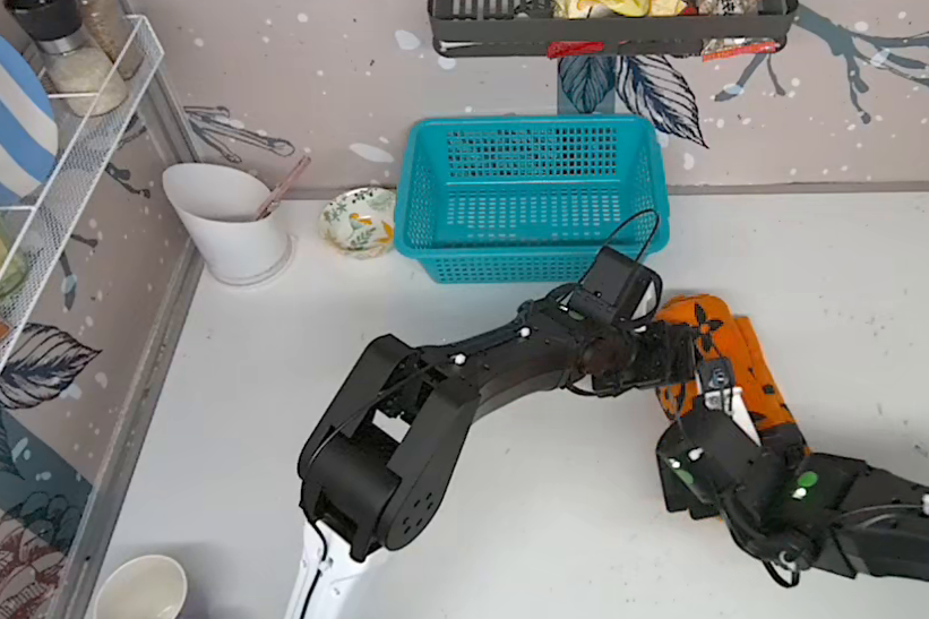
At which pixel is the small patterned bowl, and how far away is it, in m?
(361, 223), 1.187 m
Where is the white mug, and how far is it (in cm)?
(137, 613), 81.9 cm
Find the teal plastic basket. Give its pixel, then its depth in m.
(480, 199), 1.235 m
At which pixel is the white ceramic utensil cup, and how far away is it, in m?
(231, 214), 1.108 m
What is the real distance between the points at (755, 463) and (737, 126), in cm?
67.7
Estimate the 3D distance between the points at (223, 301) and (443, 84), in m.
0.424
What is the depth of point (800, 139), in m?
1.235
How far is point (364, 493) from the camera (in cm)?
56.4
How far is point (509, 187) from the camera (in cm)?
124.0
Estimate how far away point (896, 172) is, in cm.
126.0
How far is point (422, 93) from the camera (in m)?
1.172
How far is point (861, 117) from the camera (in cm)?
121.5
